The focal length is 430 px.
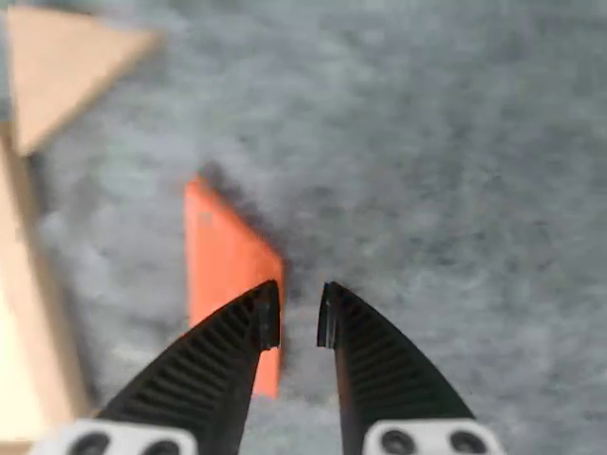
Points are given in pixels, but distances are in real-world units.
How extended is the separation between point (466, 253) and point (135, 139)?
96 mm

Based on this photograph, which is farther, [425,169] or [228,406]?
[425,169]

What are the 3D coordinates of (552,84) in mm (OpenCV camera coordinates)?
(62, -33, 105)

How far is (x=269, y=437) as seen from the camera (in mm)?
151

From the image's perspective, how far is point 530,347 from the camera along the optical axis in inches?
5.27

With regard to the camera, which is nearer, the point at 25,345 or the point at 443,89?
the point at 443,89

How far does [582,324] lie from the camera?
0.130 m

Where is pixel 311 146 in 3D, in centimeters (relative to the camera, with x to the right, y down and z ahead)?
(0.3, -2.0, 11.3)

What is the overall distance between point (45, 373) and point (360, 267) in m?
0.102

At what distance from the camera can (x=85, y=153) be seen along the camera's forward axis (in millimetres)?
115

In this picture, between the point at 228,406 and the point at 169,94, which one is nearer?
the point at 228,406

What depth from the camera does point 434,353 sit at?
0.136m

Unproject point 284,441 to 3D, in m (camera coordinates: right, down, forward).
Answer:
(-0.005, 0.077, 0.152)

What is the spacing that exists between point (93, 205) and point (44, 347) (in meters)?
0.047

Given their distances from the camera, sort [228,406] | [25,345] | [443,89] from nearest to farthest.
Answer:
[228,406]
[443,89]
[25,345]

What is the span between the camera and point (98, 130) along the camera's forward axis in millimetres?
113

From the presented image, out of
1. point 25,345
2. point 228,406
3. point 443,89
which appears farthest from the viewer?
point 25,345

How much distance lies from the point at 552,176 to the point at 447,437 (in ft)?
0.246

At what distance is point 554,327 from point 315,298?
73mm

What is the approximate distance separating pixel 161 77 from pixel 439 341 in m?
0.110

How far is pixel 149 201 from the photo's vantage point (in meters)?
0.120

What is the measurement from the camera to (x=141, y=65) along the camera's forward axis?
0.350 feet

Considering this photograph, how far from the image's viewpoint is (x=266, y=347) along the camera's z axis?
113 millimetres
